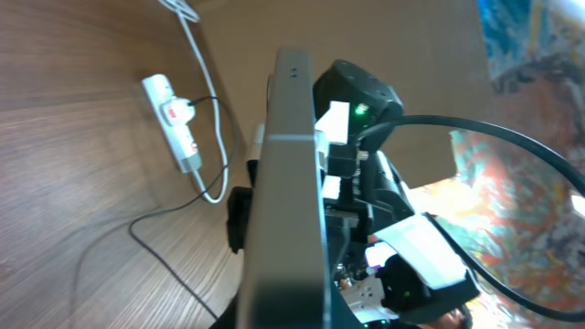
Prompt: From the camera's point of view, is the point at x=409, y=285 or the point at x=493, y=78 farther away?
Response: the point at x=493, y=78

Prompt: Quick sanity check: the point at x=198, y=260 more than 0.9 metres out from the camera? Reply YES or NO.
Response: NO

Prompt: Could you check if the point at x=499, y=101 is closer to the camera than 1.6 metres? Reply YES or NO.
Response: NO

Prompt: Estimate how far the point at x=409, y=285 lies from the point at x=493, y=78 in the physical scene. (Unit: meters)
Response: 2.54 metres

